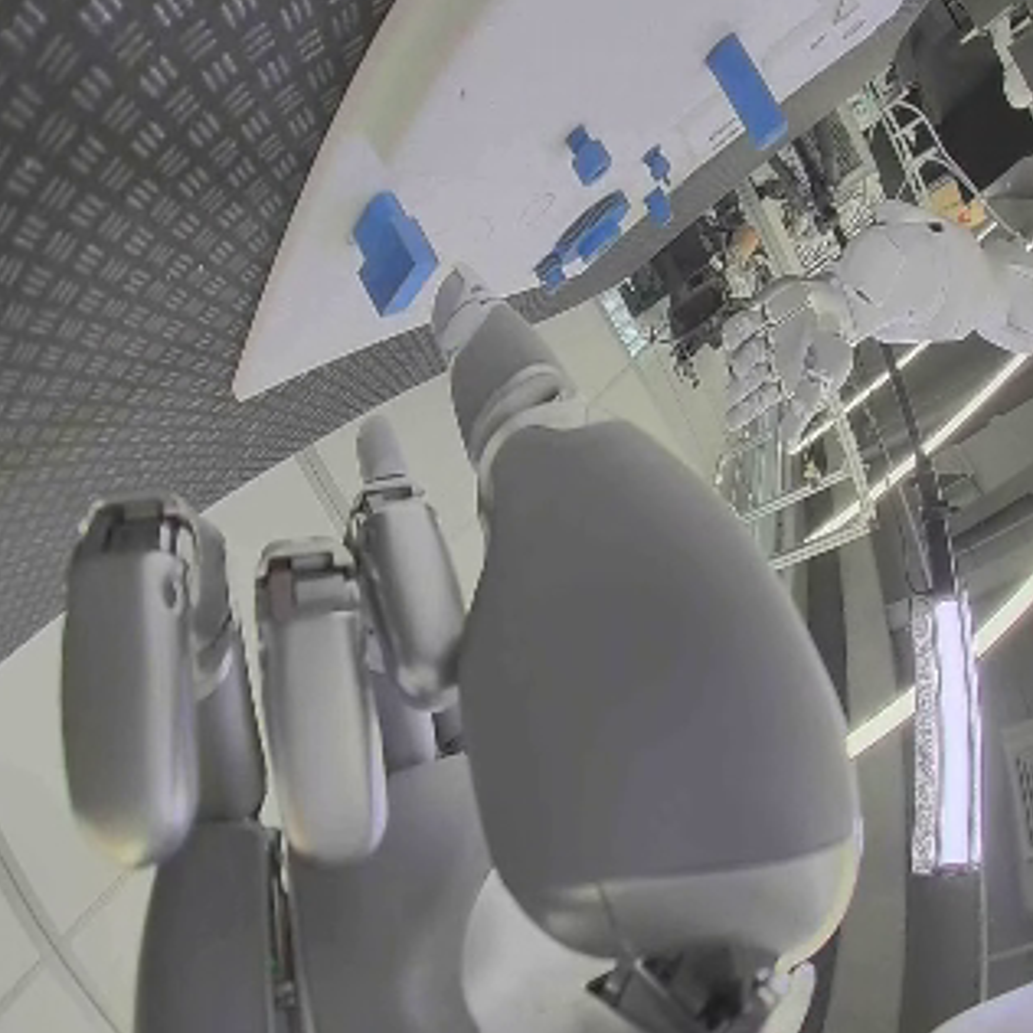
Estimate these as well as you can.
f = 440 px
* **width of the peg at column 397, row 246 in scene:** 22mm
* **range to the peg at column 397, row 246:** 122mm
